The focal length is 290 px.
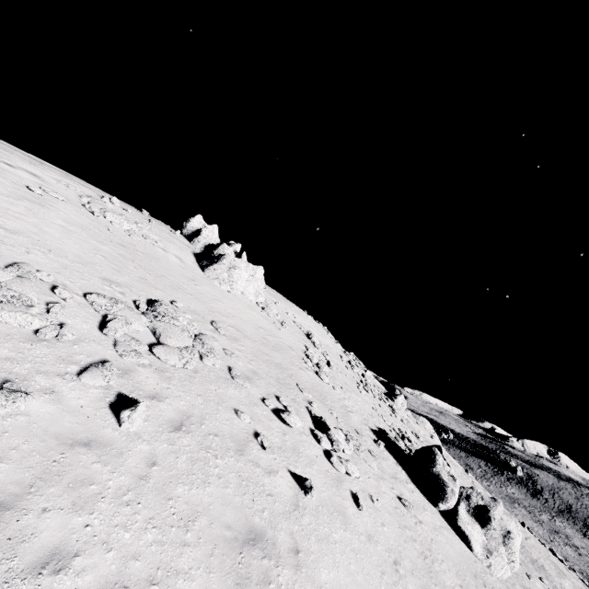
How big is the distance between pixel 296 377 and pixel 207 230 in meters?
16.7

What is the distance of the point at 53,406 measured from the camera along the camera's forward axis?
633 cm

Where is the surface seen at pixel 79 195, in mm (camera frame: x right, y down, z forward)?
(-13476, -6204, 18469)

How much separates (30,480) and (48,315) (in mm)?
4602

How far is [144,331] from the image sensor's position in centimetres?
1083

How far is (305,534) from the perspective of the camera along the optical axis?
7969 mm

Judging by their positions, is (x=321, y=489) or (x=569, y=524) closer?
(x=321, y=489)

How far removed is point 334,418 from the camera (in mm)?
16734

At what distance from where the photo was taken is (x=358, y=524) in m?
10.0

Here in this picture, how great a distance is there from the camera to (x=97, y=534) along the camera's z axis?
4961 mm

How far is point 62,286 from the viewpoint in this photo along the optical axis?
9852 millimetres

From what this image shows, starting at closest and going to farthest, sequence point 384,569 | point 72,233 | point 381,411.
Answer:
point 384,569 → point 72,233 → point 381,411

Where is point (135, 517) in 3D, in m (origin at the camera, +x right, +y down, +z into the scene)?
(-2.99, 4.20, 5.55)

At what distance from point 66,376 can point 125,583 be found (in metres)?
4.57

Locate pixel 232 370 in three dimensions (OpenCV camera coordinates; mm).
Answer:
(-2658, 3249, 12602)

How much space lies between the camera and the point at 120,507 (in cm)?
552

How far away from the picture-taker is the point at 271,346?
1928cm

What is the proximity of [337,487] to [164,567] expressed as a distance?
7397mm

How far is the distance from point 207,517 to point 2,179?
17124mm

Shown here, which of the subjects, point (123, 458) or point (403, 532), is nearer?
point (123, 458)

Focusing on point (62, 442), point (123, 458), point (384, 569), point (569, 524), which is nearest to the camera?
point (62, 442)

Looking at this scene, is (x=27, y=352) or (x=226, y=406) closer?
(x=27, y=352)

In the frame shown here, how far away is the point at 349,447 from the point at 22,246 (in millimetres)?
15687
